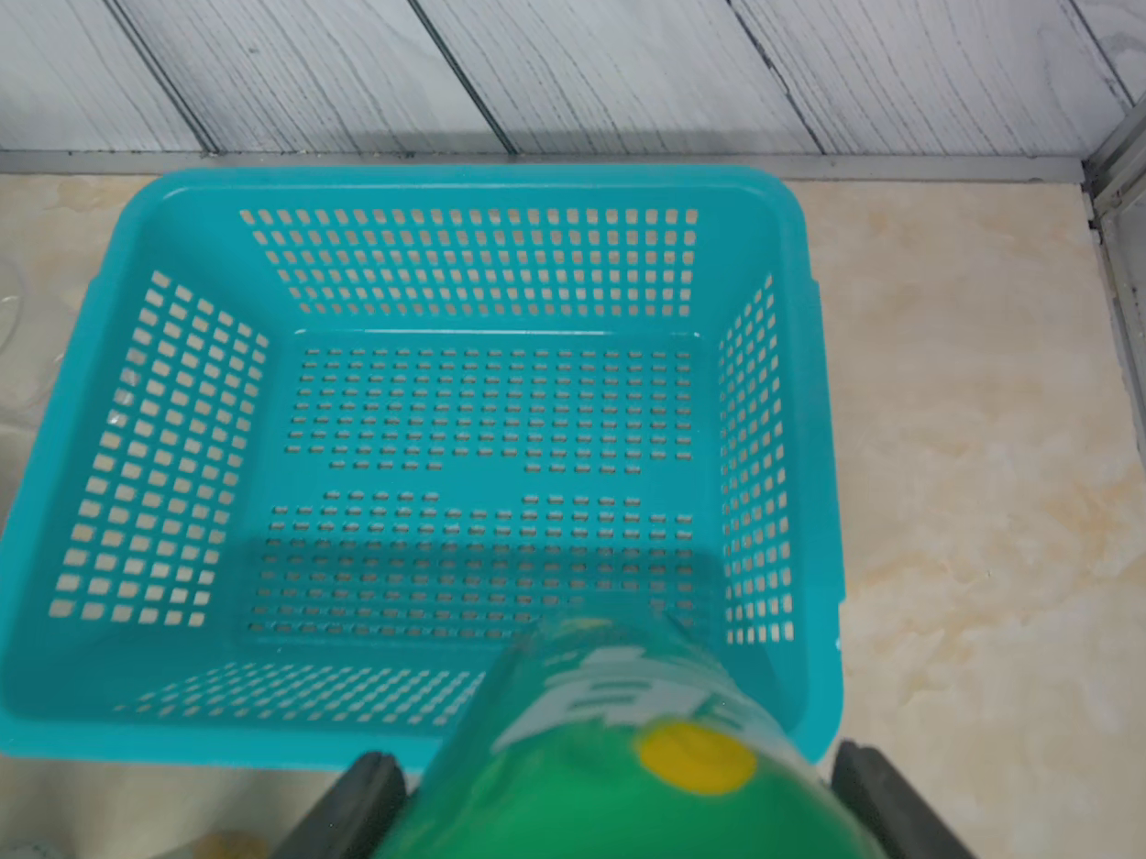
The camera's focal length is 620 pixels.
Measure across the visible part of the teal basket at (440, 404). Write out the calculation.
Actual span ~ 35.5 cm
Edge pixels: (26, 470), (833, 465)
Span in pixels = sqrt((833 - 26)**2 + (470 - 465)**2) = 807 px
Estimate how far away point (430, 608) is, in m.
0.348
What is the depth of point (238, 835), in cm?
30.1
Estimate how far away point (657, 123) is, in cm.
41.4
